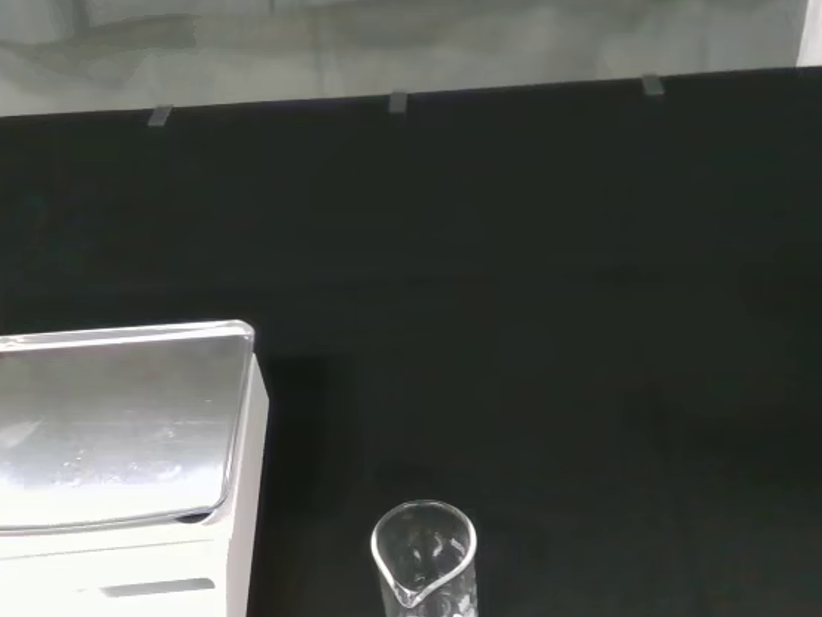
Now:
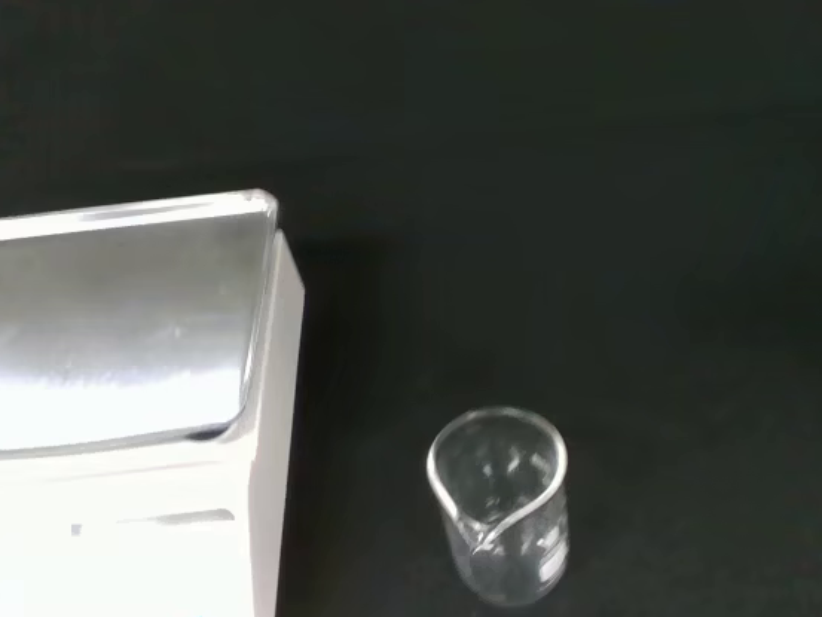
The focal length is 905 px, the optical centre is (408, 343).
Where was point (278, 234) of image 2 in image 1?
[252, 354]
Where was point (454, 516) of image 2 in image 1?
[390, 584]
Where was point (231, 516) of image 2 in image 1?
[212, 585]
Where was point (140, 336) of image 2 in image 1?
[138, 436]
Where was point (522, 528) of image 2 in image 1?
[442, 599]
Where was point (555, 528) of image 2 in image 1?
[466, 596]
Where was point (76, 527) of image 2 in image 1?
[84, 591]
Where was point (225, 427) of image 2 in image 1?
[209, 511]
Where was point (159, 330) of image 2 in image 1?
[155, 432]
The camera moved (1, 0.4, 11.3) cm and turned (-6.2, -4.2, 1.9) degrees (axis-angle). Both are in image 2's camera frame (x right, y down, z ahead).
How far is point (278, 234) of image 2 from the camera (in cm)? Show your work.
Match in image 1: (252, 354)
Lens distortion: small
Corrected for the turn = (252, 354) rotated by (6.2, 4.2, -1.9) degrees = (318, 260)
Disparity in x = 318 - 278 = 40 px
Pixels from centre = 318 - 408 = -90 px
Depth = (focal length × move right - pixels from centre × move ahead) / disparity = (905 × 1 - (-90) × 11.3) / 40 = (905 - (-1017)) / 40 = 1922 / 40 = 48.0 cm
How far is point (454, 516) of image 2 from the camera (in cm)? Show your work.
Match in image 1: (390, 584)
Lens distortion: small
Corrected for the turn = (390, 584) rotated by (6.2, 4.2, -1.9) degrees = (462, 481)
Disparity in y = 481 - 516 = -35 px
Pixels from centre = 481 - 343 = 138 px
Depth = (focal length × move down - pixels from centre × move ahead) / disparity = (905 × 0.4 - 138 × 11.3) / (-35) = (362 - 1559.4) / (-35) = -1197.4 / (-35) = 34.2 cm
